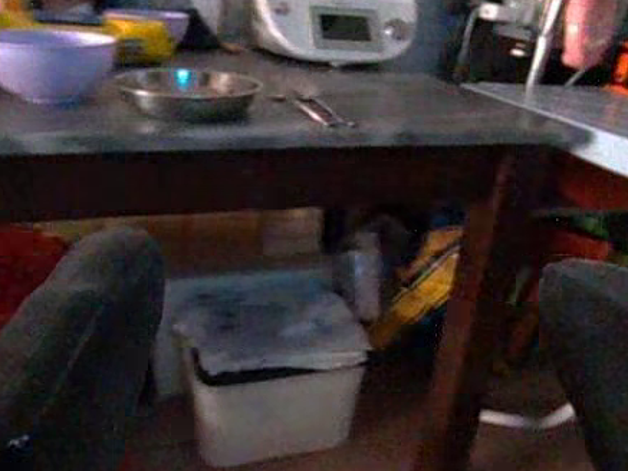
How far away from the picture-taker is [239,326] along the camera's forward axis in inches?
41.39

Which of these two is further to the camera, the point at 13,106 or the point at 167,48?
the point at 167,48

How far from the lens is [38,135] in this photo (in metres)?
0.514

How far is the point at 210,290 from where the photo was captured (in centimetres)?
113.7

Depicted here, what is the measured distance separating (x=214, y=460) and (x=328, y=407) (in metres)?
0.235

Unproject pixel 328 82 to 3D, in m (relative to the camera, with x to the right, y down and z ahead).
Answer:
(0.021, -0.225, 0.856)

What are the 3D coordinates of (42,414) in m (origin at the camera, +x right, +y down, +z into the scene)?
(-0.028, 0.019, 0.060)

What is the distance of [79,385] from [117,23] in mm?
872

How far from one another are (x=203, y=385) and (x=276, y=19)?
0.617 meters

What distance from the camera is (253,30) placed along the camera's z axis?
1068 millimetres

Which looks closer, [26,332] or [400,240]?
[26,332]

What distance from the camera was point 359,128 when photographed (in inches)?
24.33

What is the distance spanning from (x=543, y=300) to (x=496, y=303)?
2.465 ft

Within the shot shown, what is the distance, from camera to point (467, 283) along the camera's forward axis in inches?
31.93

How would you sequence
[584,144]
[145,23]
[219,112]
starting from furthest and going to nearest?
[145,23], [584,144], [219,112]

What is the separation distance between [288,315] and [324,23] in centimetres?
52.3

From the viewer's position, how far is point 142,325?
89mm

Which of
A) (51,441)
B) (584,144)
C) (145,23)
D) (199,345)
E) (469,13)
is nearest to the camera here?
(51,441)

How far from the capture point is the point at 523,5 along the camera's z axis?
109.5cm

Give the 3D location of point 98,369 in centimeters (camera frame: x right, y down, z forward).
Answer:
(-2.7, 1.7, 7.2)

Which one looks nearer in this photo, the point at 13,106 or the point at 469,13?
the point at 13,106

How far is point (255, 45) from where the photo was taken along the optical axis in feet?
3.629

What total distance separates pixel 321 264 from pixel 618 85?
64.4cm
